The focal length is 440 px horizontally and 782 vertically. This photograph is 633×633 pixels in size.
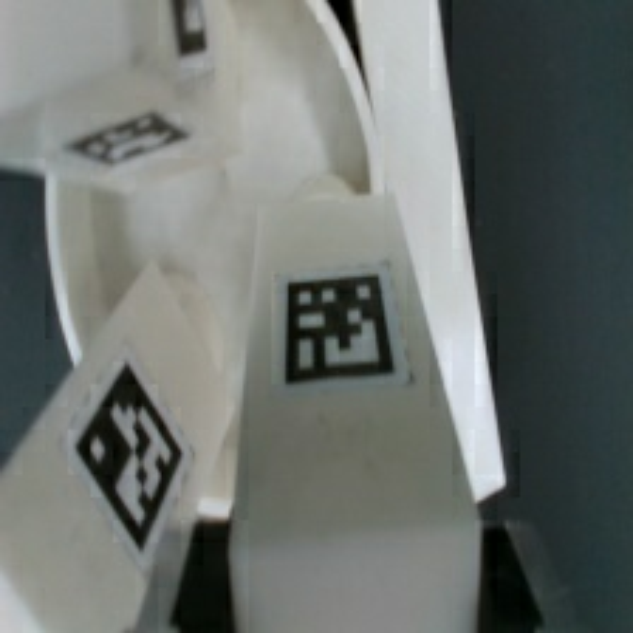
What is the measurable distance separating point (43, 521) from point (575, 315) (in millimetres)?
166

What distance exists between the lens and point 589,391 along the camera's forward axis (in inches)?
6.56

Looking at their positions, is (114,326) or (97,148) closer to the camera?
(97,148)

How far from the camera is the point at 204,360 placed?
138mm

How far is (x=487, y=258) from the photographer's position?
0.159 metres

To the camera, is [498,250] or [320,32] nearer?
[320,32]

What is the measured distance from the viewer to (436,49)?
118 millimetres

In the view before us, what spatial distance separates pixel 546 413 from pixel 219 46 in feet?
0.450

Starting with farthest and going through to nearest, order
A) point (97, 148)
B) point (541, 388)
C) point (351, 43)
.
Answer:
point (541, 388) > point (351, 43) > point (97, 148)

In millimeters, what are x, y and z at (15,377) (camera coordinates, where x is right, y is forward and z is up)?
(-118, 173, -14)

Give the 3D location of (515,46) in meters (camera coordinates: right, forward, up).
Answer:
(0.064, 0.146, 0.049)

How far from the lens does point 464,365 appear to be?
0.442 ft

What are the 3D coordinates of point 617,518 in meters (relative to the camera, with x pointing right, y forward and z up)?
(0.117, 0.176, -0.046)

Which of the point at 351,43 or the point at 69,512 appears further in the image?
the point at 351,43

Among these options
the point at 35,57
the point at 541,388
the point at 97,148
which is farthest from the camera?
the point at 541,388

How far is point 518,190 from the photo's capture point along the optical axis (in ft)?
0.507

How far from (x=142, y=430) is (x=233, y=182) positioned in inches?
2.29

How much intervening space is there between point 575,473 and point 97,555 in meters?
0.165

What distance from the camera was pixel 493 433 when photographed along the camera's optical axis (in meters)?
0.140

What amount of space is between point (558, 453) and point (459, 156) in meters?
0.077

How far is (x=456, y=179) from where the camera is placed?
12.4cm

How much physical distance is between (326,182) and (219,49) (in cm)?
4.1

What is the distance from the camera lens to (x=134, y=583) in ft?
0.334
